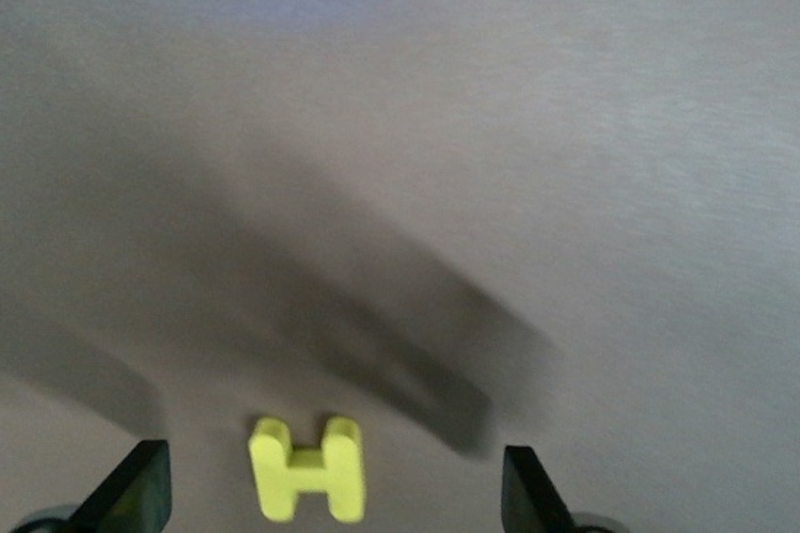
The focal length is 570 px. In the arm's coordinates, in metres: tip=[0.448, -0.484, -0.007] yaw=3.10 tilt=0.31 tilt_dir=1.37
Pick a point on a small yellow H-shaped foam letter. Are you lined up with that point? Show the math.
Small yellow H-shaped foam letter: pixel (289, 472)
Where the gripper would land: (337, 473)
Offset right in the image ≈ -0.012 m
Offset up in the image ≈ 0.005 m
Image right, in the arm's axes = (cos(yaw), sin(yaw)) = (cos(3.10), sin(3.10)) = (-0.999, 0.042)
Image up, in the arm's axes = (-sin(yaw), cos(yaw)) = (-0.042, -0.999)
Move = offset right × image right + offset up × image up = -0.012 × (-0.999, 0.042) + 0.005 × (-0.042, -0.999) = (0.012, -0.005) m
New position = tip + move = (0.448, -0.484) + (0.012, -0.005) = (0.460, -0.489) m
Length of the move = √(0.012² + (-0.005)²) = 0.013 m
Lined up (within 0.02 m)? 0.013 < 0.02, so yes
